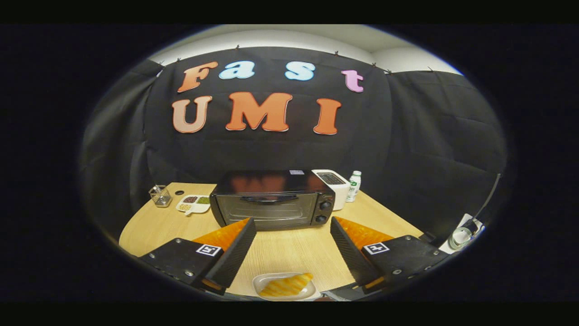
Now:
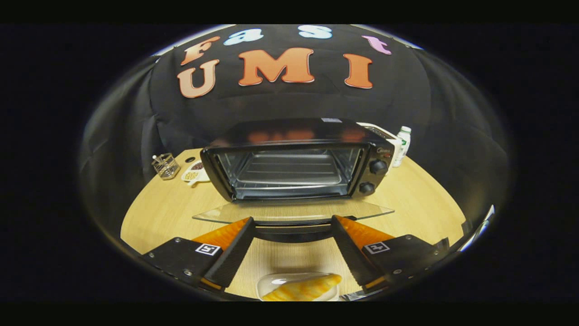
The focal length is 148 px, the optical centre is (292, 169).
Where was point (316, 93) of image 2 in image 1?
[289, 142]
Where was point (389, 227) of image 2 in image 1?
hidden
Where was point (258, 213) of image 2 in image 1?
hidden
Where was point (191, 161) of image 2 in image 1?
[181, 194]
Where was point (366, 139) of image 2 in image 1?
[320, 184]
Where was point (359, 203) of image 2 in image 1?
[318, 229]
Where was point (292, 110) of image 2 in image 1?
[268, 155]
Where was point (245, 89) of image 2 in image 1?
[230, 134]
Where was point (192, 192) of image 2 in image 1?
[188, 220]
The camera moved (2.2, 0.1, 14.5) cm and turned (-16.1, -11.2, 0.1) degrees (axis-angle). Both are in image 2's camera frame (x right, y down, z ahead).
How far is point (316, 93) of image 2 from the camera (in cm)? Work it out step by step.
Match in image 1: (289, 142)
Lens distortion: too large to triangulate
Estimated depth ≈ 63.1 cm
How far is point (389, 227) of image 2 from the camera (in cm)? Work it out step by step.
Match in image 1: hidden, so can't triangulate
Estimated depth ≈ 27.4 cm
